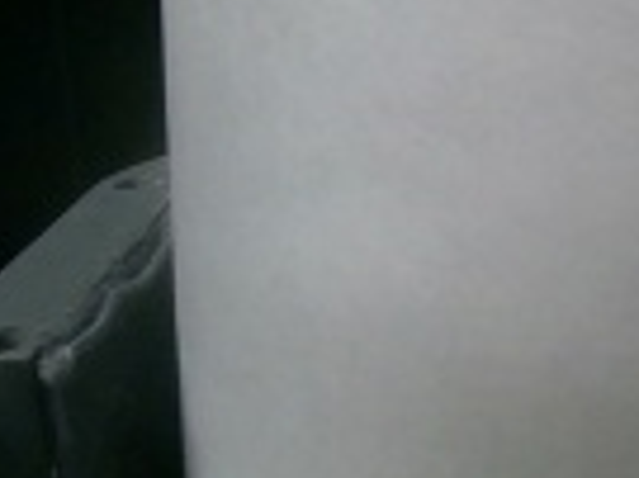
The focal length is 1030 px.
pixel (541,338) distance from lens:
5.0 cm.
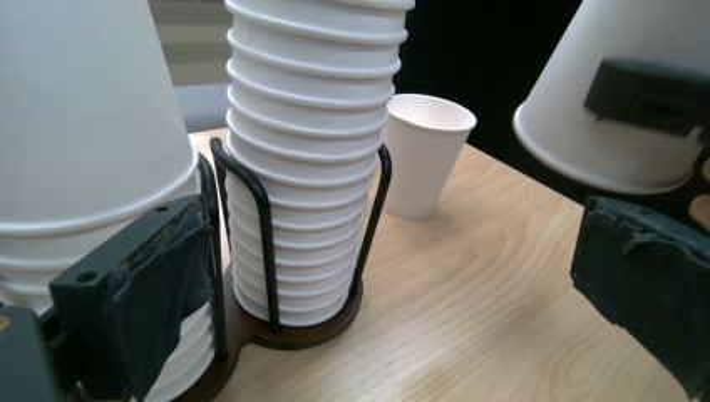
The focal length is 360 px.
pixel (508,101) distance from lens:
117.8 cm.
